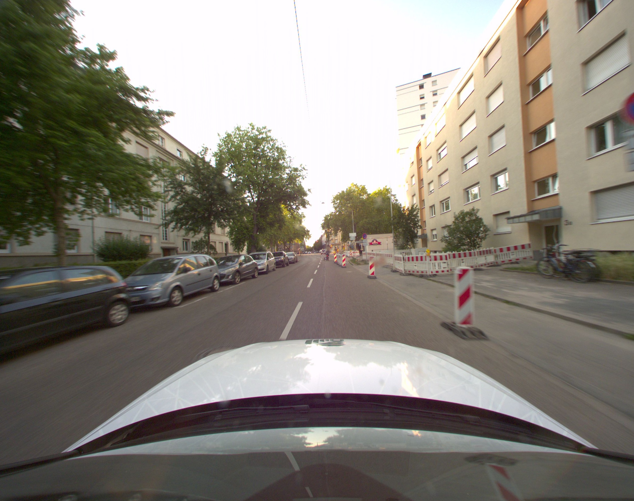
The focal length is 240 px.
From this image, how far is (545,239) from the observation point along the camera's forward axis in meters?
13.4

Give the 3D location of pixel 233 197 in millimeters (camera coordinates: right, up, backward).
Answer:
(-7116, 4097, -19235)

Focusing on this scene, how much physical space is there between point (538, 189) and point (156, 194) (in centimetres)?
2088

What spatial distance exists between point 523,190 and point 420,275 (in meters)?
8.59

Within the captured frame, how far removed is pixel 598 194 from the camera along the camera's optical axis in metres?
10.1

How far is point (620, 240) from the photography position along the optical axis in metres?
9.20

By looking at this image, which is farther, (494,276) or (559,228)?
(559,228)

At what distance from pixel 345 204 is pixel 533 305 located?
52.5 meters

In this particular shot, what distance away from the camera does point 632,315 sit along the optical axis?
4.28 meters

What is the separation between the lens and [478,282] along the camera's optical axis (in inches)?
341

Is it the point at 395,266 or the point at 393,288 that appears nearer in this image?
the point at 393,288

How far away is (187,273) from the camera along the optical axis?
26.3 feet

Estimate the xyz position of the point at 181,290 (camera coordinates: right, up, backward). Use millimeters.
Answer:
(-4460, -1290, -7583)

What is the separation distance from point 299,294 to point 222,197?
45.4 feet

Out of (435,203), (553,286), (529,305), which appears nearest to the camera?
(529,305)

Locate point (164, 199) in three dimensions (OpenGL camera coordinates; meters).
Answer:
(-8.27, 2.57, -12.46)

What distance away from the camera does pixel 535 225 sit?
13597mm

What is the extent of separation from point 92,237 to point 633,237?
30536 millimetres

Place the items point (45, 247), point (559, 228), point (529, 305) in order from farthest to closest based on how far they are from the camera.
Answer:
point (45, 247), point (559, 228), point (529, 305)

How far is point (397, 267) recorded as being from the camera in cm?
1496

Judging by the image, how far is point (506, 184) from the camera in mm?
15581

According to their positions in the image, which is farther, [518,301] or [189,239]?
[189,239]

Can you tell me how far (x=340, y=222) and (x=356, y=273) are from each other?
43.7 metres
